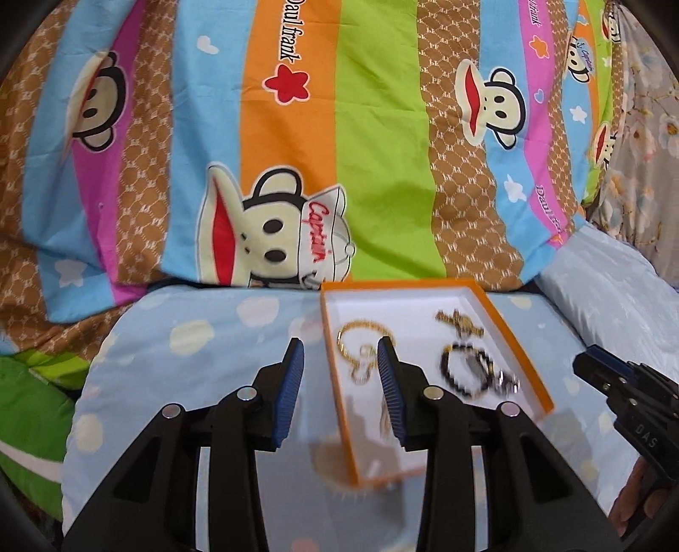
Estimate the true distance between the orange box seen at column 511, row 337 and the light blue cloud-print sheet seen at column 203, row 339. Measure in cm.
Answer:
about 33.2 cm
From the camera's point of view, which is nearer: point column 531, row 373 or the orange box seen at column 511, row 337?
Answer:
point column 531, row 373
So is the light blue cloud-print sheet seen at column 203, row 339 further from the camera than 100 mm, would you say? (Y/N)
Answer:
Y
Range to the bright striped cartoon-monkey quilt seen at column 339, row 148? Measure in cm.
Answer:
about 32.6 cm
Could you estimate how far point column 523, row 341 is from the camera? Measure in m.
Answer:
about 0.272 m
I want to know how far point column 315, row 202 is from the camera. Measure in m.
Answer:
about 0.339 m
